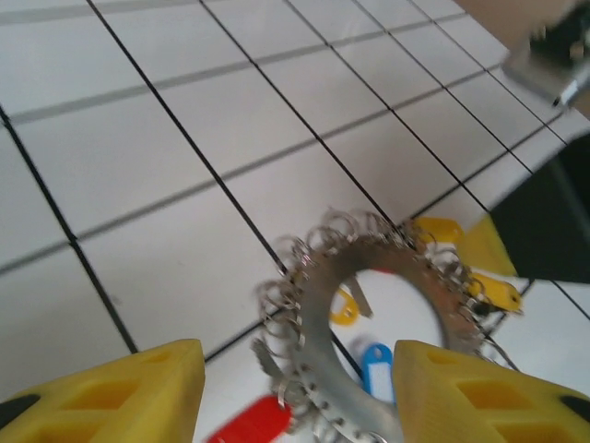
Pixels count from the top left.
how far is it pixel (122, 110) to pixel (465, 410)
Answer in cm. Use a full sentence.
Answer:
From pixel (122, 110) to pixel (465, 410) it is 28.3 centimetres.
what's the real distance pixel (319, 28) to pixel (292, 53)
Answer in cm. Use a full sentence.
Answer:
The 3D distance between pixel (319, 28) and pixel (292, 53) comes to 6.6 centimetres.
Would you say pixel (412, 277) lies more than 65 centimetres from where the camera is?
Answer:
No
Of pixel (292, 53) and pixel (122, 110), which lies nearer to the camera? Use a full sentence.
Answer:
Of pixel (122, 110) and pixel (292, 53), the one nearer the lens is pixel (122, 110).
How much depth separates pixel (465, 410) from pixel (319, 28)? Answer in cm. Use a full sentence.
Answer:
Depth-wise, pixel (319, 28) exceeds pixel (465, 410) by 33.9 centimetres.
